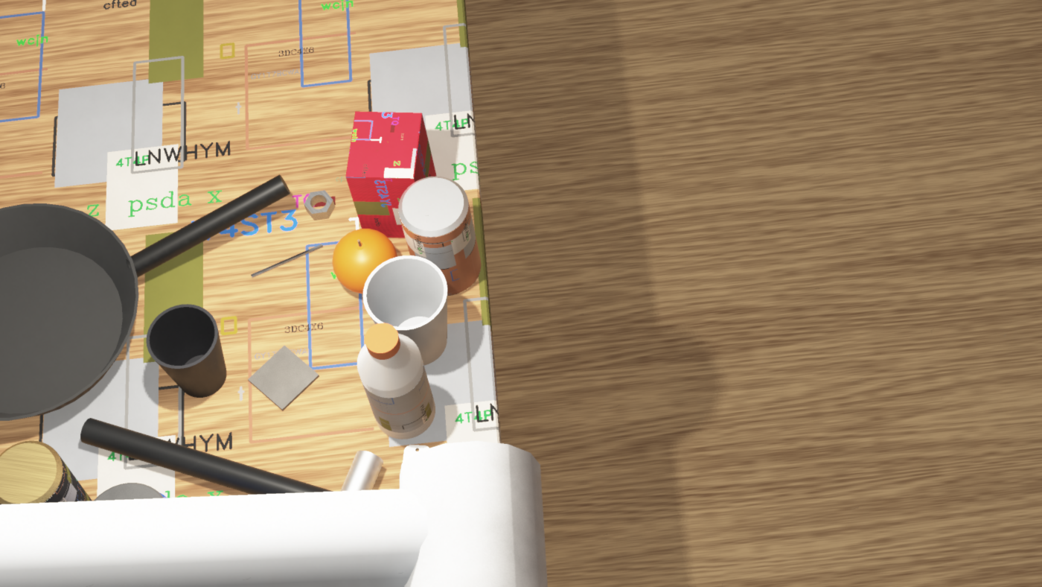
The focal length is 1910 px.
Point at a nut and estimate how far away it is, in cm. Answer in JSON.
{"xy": [316, 199], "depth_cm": 193.4}
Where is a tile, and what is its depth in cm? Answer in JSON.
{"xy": [283, 378], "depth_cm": 184.2}
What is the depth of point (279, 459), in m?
1.806
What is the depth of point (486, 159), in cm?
279.8
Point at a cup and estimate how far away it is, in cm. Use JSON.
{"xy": [187, 346], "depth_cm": 184.5}
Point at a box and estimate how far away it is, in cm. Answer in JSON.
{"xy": [386, 165], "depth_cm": 181.7}
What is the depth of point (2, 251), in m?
1.934
